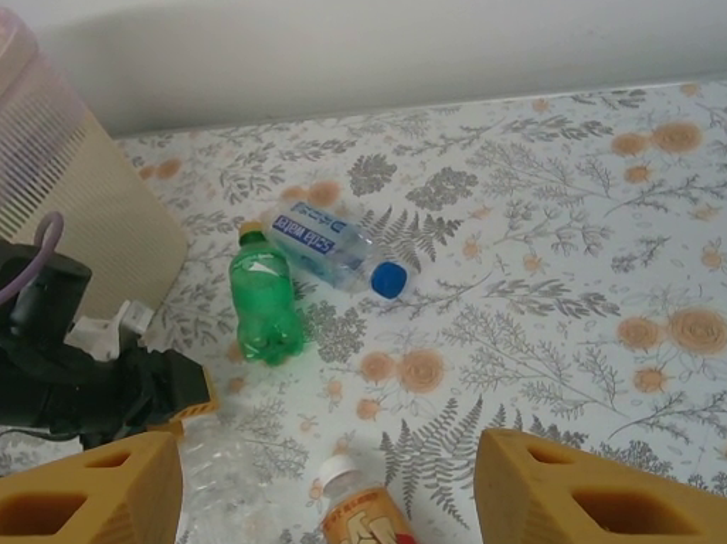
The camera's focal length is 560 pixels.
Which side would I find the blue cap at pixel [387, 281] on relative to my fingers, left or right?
Right.
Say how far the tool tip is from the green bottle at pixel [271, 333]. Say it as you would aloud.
Forty-two centimetres.
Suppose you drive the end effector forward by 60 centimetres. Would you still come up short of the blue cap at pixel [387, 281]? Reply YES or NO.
NO.
